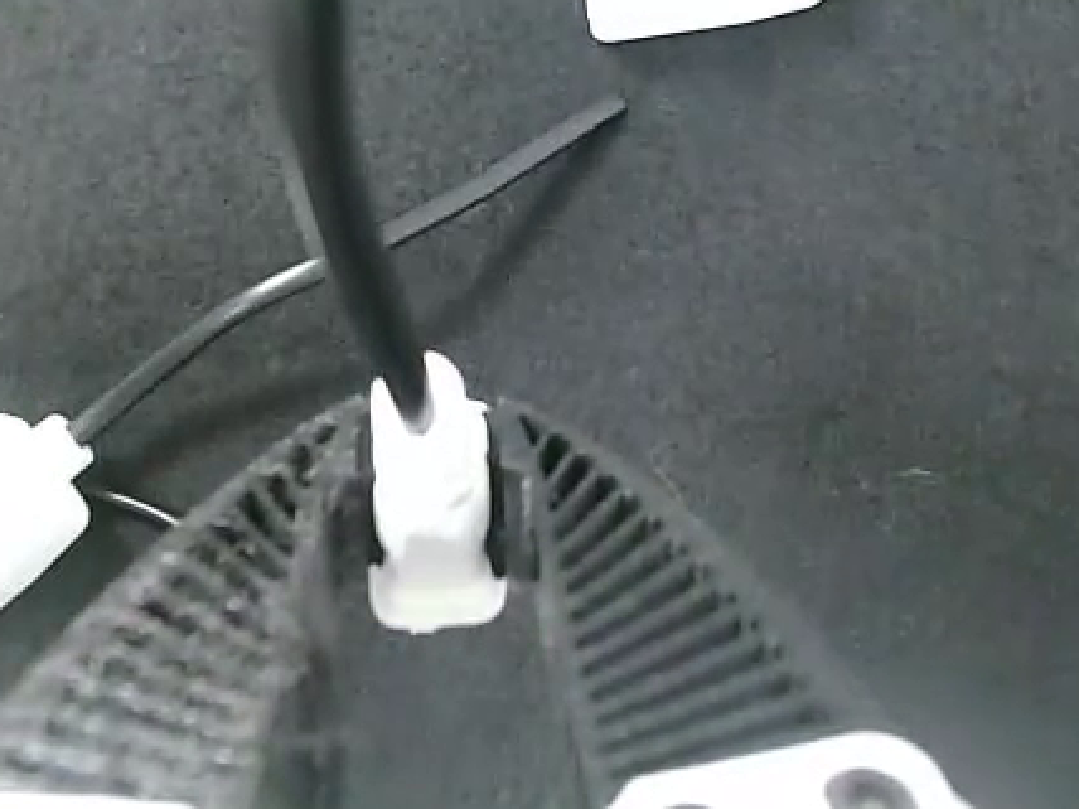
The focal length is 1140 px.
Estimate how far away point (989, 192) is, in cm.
22.2
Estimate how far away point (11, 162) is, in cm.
24.1
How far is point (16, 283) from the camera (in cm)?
23.3
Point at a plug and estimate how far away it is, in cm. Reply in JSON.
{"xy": [424, 500], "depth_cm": 11.9}
